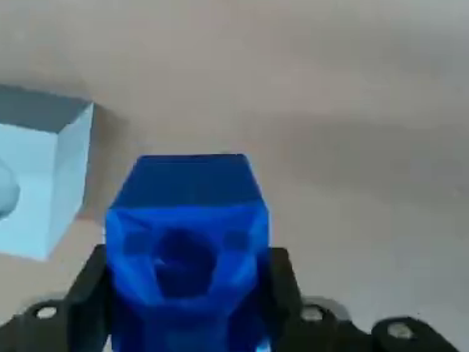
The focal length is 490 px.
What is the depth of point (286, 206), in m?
0.388
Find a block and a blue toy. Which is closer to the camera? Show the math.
Block: at (0, 150), depth ≈ 29.9 cm
Blue toy: at (187, 226), depth ≈ 13.7 cm
Depths: 13.7 < 29.9
Answer: blue toy
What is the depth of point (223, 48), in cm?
35.7
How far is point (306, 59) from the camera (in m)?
0.357
